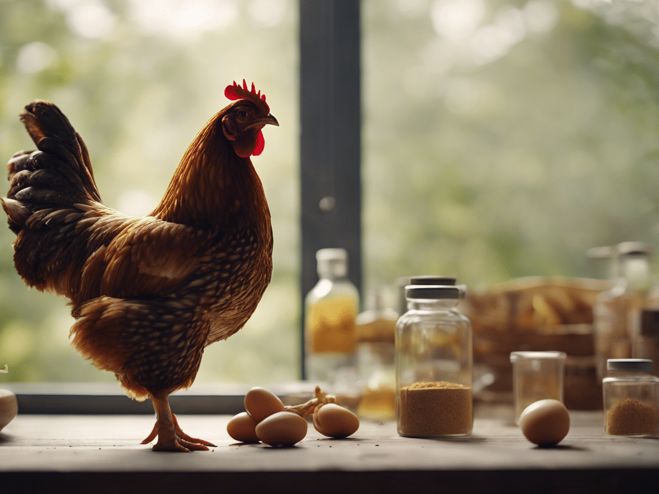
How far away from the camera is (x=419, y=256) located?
1.63 m

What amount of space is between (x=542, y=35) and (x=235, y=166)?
1.20 meters

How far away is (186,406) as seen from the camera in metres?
1.41

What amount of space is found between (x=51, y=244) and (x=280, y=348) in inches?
31.2

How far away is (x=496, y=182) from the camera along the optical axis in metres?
1.66

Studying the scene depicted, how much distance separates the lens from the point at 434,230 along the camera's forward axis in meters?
1.64

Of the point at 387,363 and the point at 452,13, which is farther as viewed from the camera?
the point at 452,13

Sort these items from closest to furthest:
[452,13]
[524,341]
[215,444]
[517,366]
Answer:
[215,444] < [517,366] < [524,341] < [452,13]

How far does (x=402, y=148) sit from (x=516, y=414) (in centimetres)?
80

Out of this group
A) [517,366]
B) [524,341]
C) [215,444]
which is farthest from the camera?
[524,341]

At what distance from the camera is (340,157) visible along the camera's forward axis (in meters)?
1.54

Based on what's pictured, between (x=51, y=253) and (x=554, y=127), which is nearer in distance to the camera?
(x=51, y=253)

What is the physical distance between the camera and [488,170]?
1.66m

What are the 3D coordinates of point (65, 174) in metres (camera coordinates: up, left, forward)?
(0.12, 0.45, 0.97)

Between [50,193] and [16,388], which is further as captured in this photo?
[16,388]

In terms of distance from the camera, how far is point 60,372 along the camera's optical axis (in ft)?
5.17

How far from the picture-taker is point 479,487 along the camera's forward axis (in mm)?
620

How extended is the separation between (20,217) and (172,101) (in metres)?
0.74

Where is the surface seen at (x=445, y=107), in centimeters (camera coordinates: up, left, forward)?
(40, -33, 165)

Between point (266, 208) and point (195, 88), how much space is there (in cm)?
82

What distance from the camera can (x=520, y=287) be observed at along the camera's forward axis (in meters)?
1.40

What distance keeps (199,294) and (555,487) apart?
0.50 m

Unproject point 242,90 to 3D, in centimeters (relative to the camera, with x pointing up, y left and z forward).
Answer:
(25, 14, 90)
